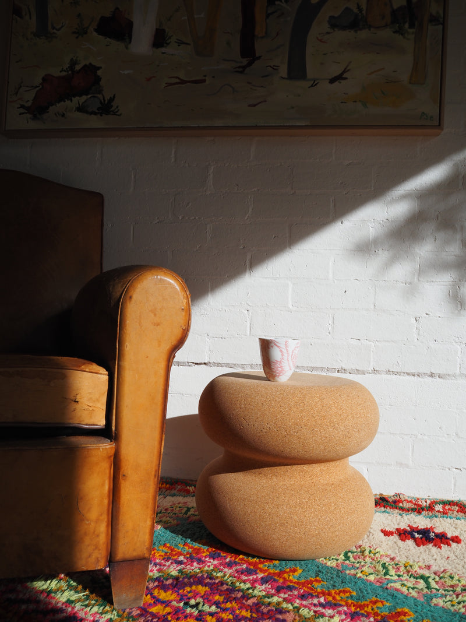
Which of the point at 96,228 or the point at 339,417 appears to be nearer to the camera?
the point at 339,417

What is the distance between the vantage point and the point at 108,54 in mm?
1976

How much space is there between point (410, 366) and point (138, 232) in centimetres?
116

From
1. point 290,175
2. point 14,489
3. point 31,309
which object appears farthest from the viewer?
point 290,175

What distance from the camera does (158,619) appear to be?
1045 mm

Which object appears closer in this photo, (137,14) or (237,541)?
(237,541)

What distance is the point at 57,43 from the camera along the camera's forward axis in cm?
200

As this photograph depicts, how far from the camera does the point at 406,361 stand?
1.85 metres

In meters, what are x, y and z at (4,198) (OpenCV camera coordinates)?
(-0.76, -0.37, 1.69)

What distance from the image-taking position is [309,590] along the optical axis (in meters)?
1.16

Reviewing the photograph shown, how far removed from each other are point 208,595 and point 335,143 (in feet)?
5.06

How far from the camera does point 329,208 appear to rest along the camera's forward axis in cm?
190

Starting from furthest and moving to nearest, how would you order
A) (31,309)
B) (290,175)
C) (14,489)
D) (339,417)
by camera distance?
(290,175) > (31,309) > (339,417) > (14,489)

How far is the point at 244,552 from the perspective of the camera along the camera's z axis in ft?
4.43

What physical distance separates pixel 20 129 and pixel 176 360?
3.65ft

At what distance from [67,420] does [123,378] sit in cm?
14

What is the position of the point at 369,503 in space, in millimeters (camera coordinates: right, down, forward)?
(369, 520, 1367)

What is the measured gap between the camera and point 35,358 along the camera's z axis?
115cm

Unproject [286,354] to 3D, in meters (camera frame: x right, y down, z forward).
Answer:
(0.15, 0.12, 1.41)

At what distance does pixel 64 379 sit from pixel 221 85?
135cm

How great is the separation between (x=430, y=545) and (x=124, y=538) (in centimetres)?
88

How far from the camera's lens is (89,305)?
4.23ft

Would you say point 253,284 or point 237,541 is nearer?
point 237,541
